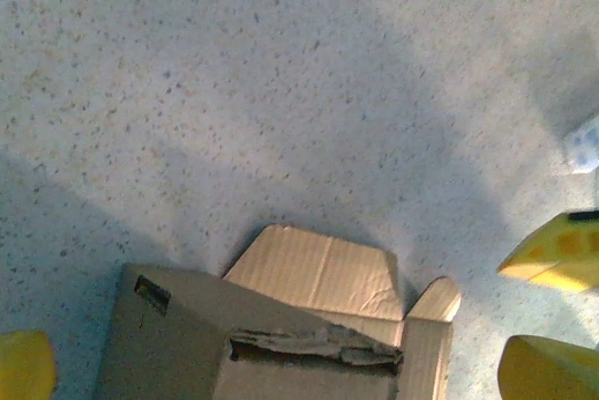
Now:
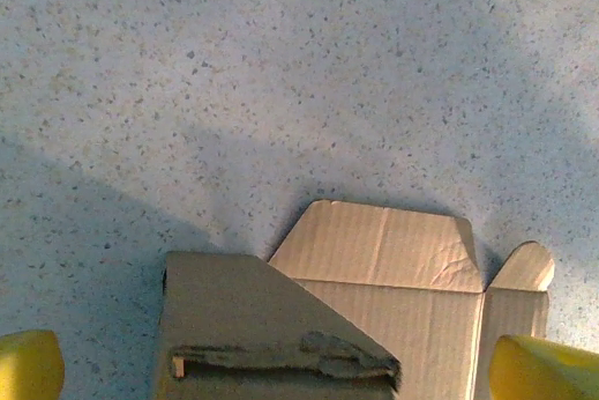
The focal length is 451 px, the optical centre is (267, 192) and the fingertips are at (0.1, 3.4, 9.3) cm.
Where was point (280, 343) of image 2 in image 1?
[313, 332]
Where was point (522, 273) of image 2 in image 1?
[434, 305]
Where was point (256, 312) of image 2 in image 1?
[276, 309]
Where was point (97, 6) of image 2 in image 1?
[81, 13]
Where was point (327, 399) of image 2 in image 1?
[347, 382]
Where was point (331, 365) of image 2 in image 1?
[351, 354]
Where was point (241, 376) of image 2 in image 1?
[281, 359]
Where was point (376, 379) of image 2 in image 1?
[384, 367]
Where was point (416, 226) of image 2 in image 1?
[353, 255]
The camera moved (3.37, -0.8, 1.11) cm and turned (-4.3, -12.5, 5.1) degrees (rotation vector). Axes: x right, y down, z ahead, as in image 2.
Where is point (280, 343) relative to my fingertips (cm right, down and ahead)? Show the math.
Match in image 1: (313, 332)
Lens distortion: small
Corrected for the turn = (313, 332) rotated by (4.3, 12.5, -5.1) degrees = (426, 292)
Disparity in x = 426 - 280 = 146 px
Pixels from centre = 426 - 267 = 159 px
Depth = (focal length · move right - pixels from centre · move ahead) / disparity = (451 · 3.37 - 159 · 1.11) / 146 = (1519.87 - 176.49) / 146 = 1343.38 / 146 = 9.2 cm
Right of the camera = (x - centre x) · depth / focal length = (280 - 267) · 9.2 / 451 = 0.3 cm
Down from the camera = (y - centre y) · depth / focal length = (343 - 192) · 9.2 / 451 = 3.1 cm
From the fingertips = (right, down, depth) - fingertips = (0.3, 3.1, 9.2) - (0.1, 3.4, 9.3) = (0.2, -0.3, -0.1) cm
If I closed now, would that point be between the fingertips? yes
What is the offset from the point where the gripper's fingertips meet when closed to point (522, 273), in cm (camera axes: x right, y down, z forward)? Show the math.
Match in image 1: (434, 305)
Lens distortion: small
Corrected for the turn = (434, 305) rotated by (4.3, 12.5, -5.1) degrees = (563, 259)
Disparity in x = 563 - 522 = 41 px
Pixels from centre = 563 - 267 = 296 px
Depth = (focal length · move right - pixels from centre · move ahead) / disparity = (451 · 3.37 - 296 · 1.11) / 41 = (1519.87 - 328.56) / 41 = 1191.31 / 41 = 29.1 cm
Right of the camera ≈ 16.7 cm
Down from the camera ≈ 5.3 cm
From the fingertips = (right, down, depth) - fingertips = (16.7, 5.3, 29.1) - (0.1, 3.4, 9.3) = (16.6, 1.9, 19.8) cm
If I closed now, would that point be between the fingertips? no
